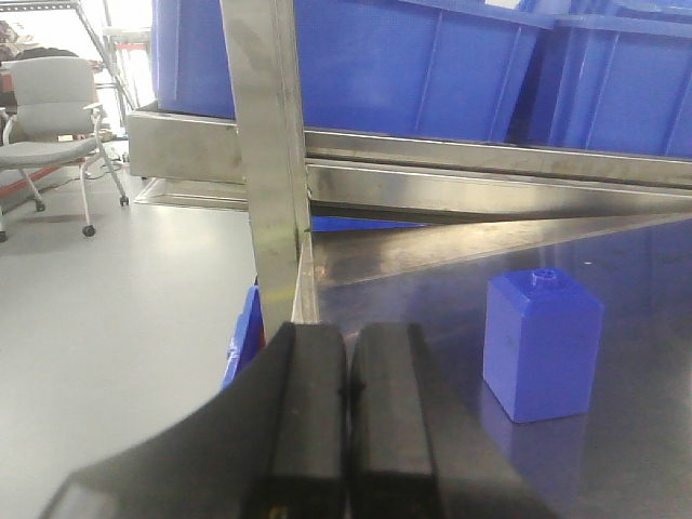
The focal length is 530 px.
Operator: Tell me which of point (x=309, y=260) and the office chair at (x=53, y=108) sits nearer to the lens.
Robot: point (x=309, y=260)
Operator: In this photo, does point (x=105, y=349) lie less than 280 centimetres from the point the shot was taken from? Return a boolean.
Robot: true
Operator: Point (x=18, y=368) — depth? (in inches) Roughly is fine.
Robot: 65 inches
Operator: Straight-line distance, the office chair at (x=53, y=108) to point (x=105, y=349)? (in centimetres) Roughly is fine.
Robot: 160 centimetres
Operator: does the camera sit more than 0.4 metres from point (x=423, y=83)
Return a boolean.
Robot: true
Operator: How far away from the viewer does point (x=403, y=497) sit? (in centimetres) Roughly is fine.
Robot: 7 centimetres
